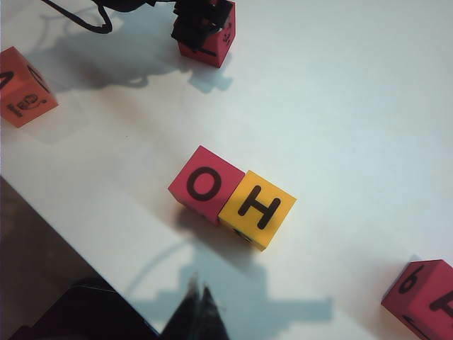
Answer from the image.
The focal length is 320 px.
**From the camera's angle, does the yellow block at (258,205) head right if it's pushed at the orange cube at (27,98)?**
No

**If the orange cube at (27,98) and the yellow block at (258,205) traded places, would the orange cube at (27,98) then be on the left or right of the yellow block at (258,205) in the photo?**
Right

**Picture a shutter sliding down over the image from the top. Which gets covered first: the yellow block at (258,205) or the orange cube at (27,98)?**
The orange cube

